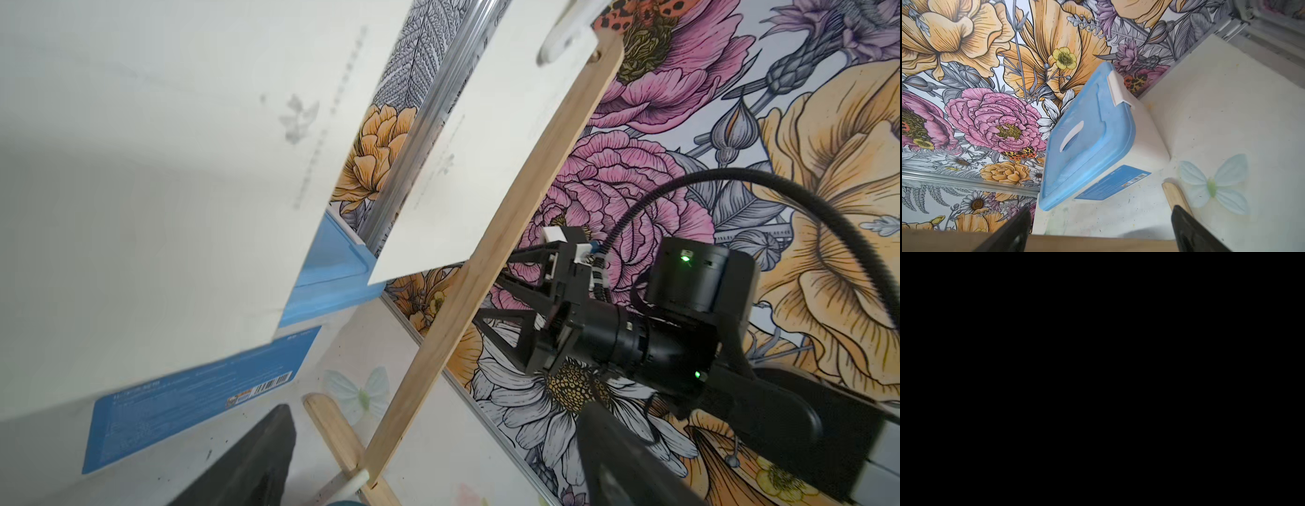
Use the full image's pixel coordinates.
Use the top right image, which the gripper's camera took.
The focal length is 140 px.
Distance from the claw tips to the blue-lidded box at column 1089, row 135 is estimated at 195 mm.
